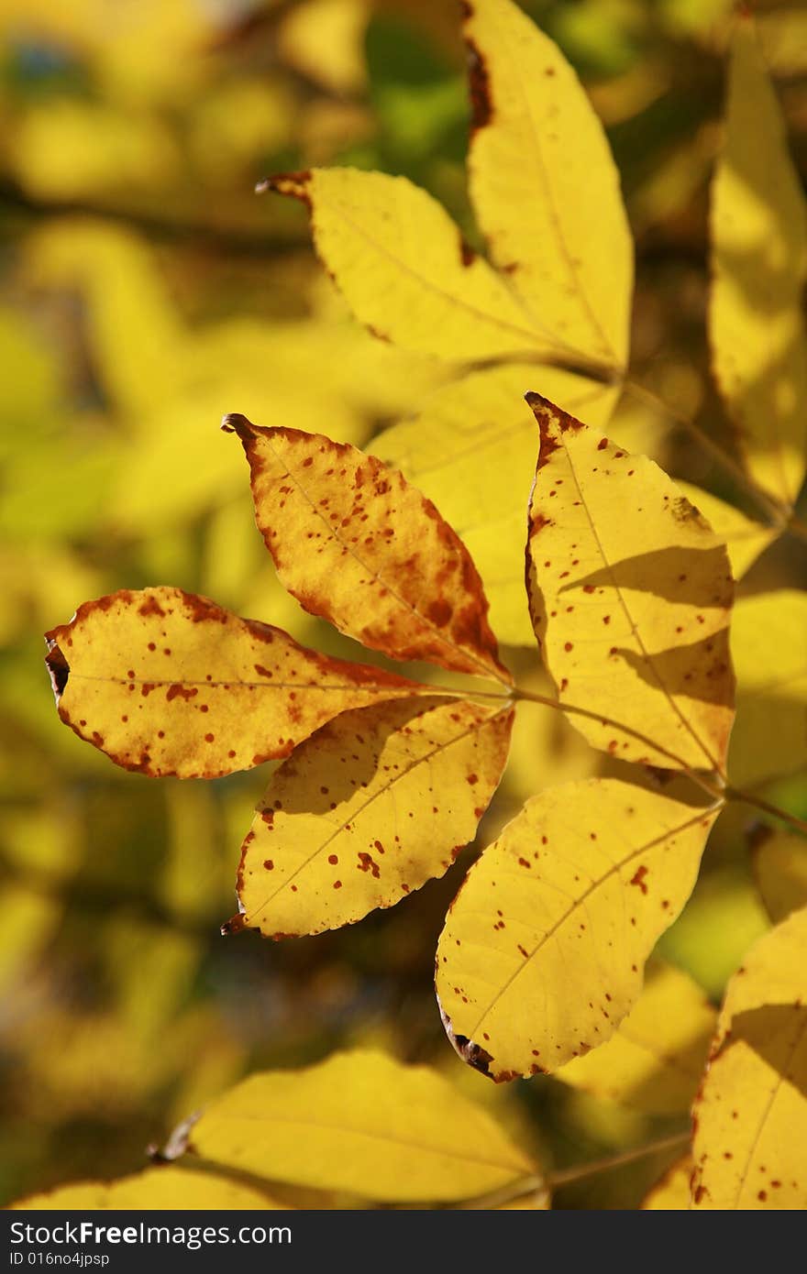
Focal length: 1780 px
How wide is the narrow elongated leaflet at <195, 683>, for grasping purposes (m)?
Roughly 0.032 m.

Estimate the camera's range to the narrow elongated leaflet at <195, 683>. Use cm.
Close to 32.6 cm.

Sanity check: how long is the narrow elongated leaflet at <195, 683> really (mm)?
It's about 70 mm long.

